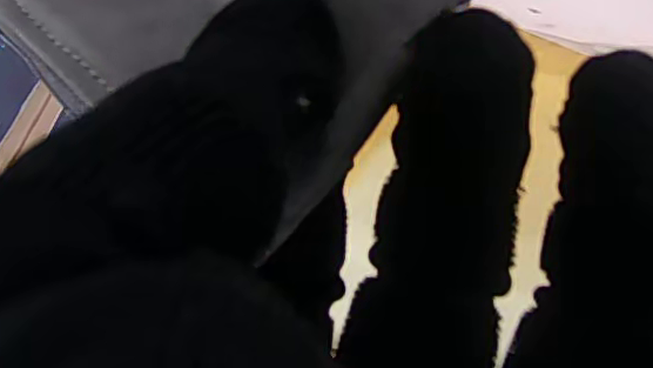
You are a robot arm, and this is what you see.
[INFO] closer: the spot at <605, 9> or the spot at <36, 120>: the spot at <605, 9>
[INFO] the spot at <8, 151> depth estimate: 79 cm
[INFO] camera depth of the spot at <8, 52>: 85 cm
